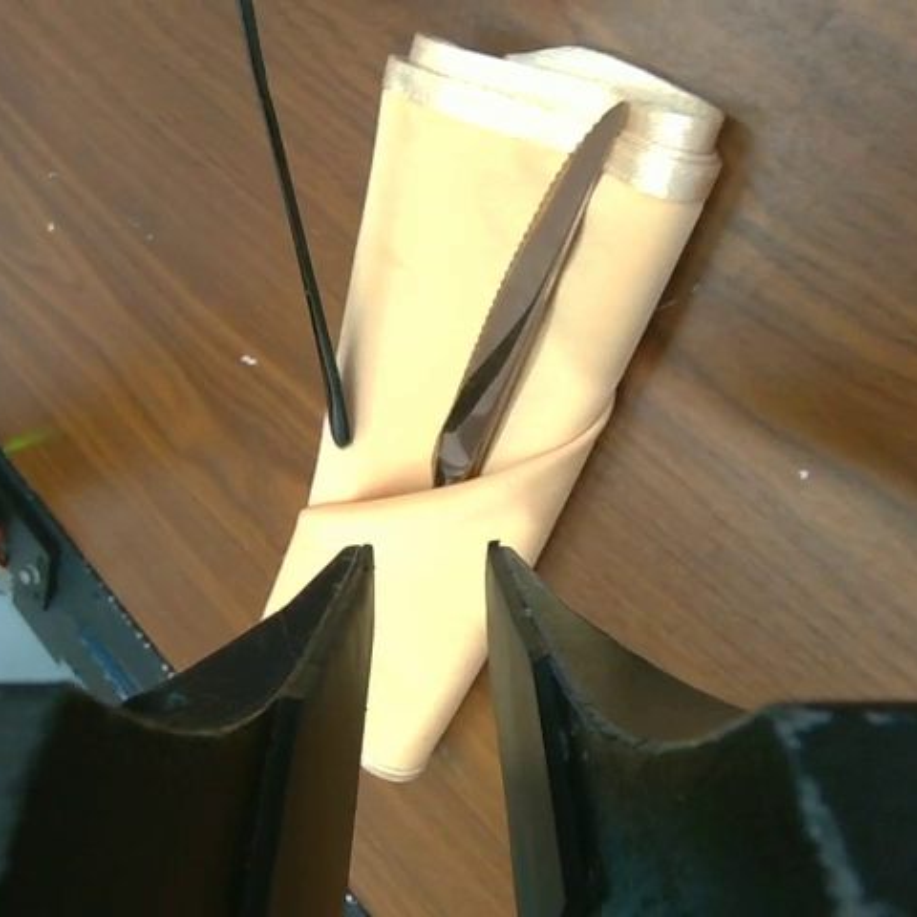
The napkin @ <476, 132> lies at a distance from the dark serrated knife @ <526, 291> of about 41 mm.
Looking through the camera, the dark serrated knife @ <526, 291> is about 200 mm away.
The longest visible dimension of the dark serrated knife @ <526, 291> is 109 mm.
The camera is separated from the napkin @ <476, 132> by 188 mm.
